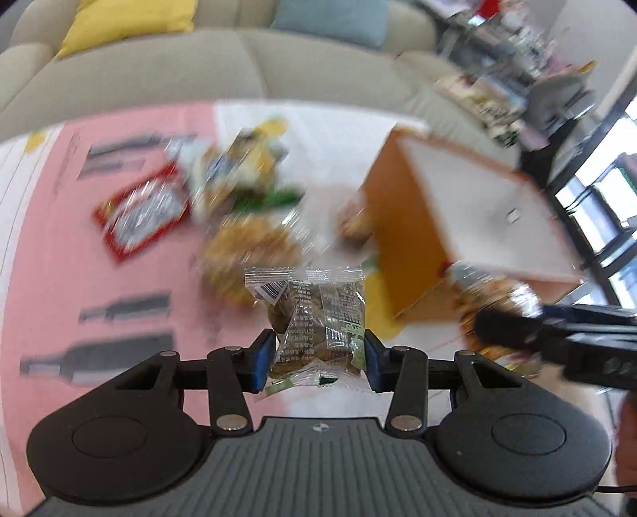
For my depth test, please say which of the surface at 468,197 and the surface at 248,195 is the farther object.
the surface at 468,197
For my depth test, please say which of the surface at 327,368 and the surface at 336,113 is the farther object.
the surface at 336,113
For my depth test, please say which of the surface at 365,222 and the surface at 446,295 is the farther object.
the surface at 365,222
Q: distance between the surface at 367,483 and the surface at 468,197? In inches, please.
approx. 19.4in
Along the viewing direction, how far away is the surface at 367,483? In inches, please.
approx. 1.7in
